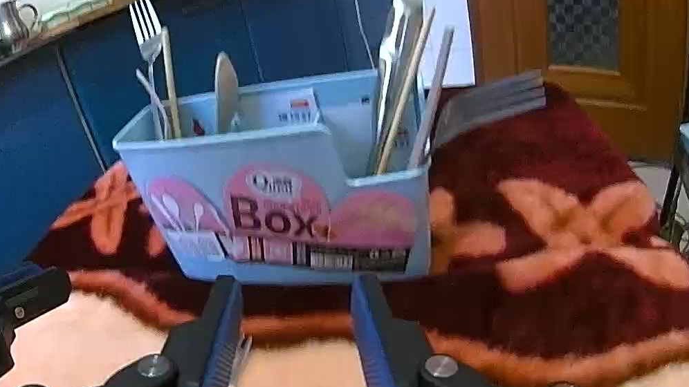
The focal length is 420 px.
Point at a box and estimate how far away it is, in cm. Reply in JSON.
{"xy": [275, 200], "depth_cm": 23.8}
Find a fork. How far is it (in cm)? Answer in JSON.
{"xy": [140, 13], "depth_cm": 31.3}
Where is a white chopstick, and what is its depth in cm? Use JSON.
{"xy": [417, 147], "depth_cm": 21.9}
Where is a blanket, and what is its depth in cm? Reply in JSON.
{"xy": [552, 278], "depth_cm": 21.8}
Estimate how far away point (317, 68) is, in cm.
123.1
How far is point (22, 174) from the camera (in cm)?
67.0
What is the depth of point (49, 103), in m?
0.687
